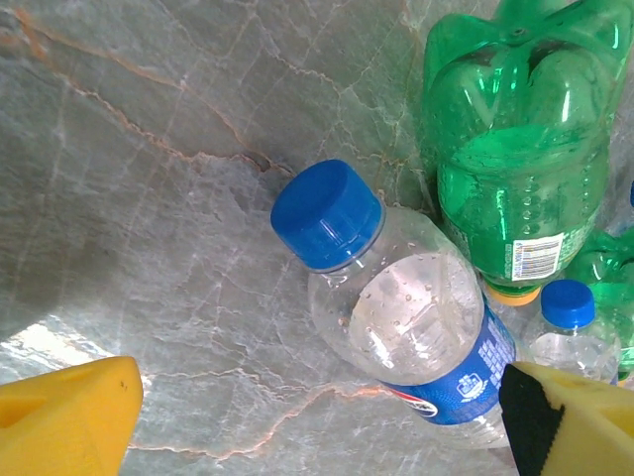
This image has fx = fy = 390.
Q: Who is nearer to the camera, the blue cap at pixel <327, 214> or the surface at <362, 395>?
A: the blue cap at pixel <327, 214>
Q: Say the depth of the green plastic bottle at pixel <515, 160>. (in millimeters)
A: 117 millimetres
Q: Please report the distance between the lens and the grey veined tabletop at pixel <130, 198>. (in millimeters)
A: 110 millimetres
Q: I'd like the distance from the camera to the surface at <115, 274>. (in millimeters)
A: 114 millimetres
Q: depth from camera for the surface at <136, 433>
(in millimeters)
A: 135 millimetres
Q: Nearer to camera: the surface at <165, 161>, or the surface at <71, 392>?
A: the surface at <71, 392>
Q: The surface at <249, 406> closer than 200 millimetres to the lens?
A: yes
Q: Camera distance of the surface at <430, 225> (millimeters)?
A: 131 millimetres
